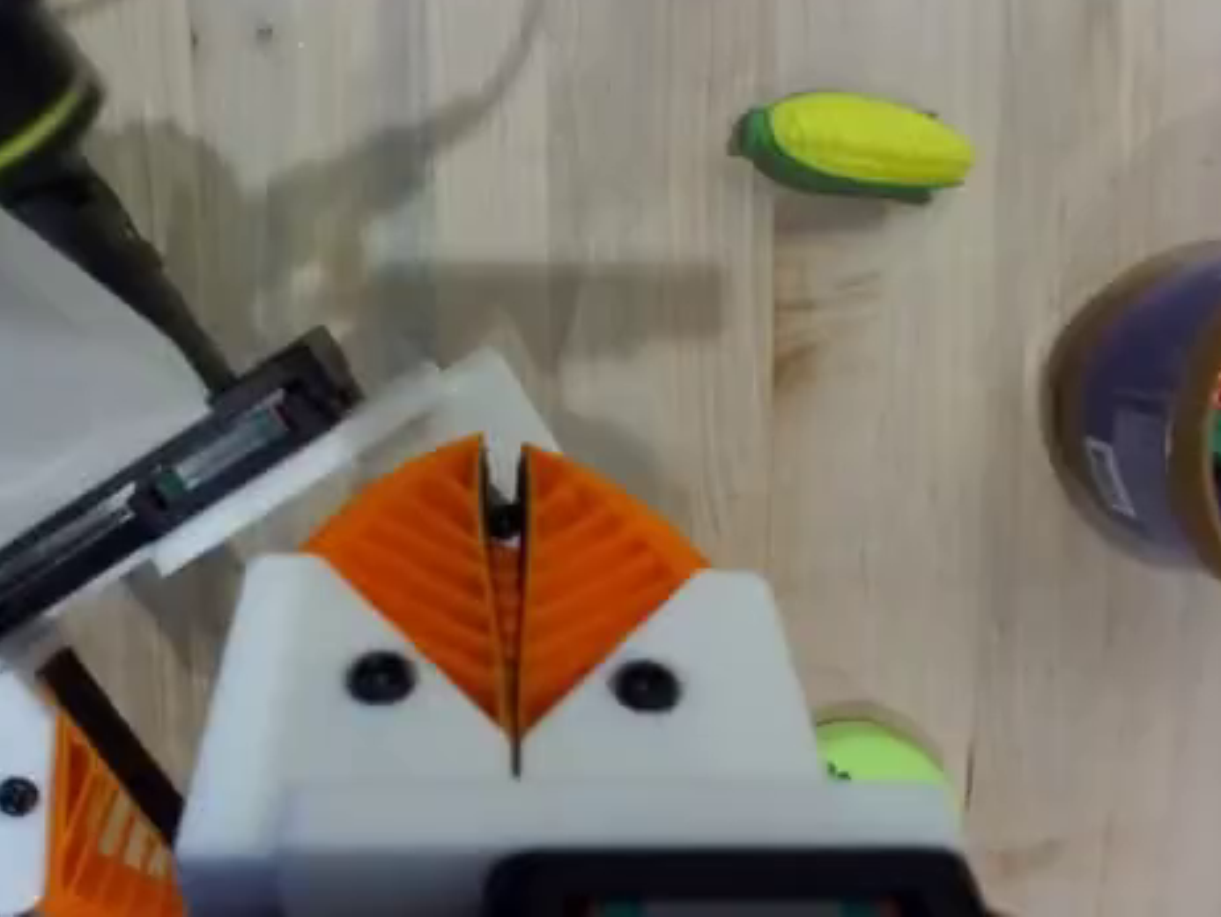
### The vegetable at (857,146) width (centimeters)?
About 3.7 cm.

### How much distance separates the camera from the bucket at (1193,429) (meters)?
The camera is 0.316 m from the bucket at (1193,429).

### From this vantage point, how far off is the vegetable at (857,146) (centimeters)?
36.2 cm or so.

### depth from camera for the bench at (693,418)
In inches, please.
Roughly 15.9 in from the viewpoint.

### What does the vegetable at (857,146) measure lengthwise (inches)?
I'd guess 3.6 in.

